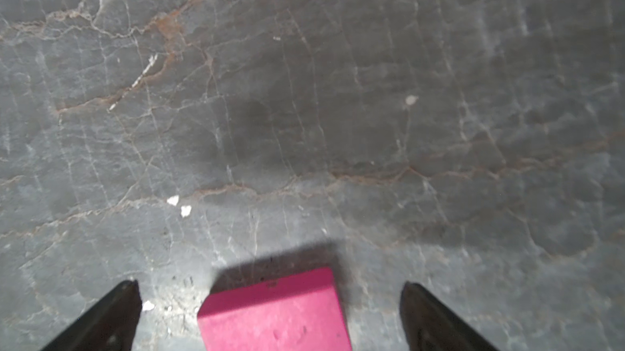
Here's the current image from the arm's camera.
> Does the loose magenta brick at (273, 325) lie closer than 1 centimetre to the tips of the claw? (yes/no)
No
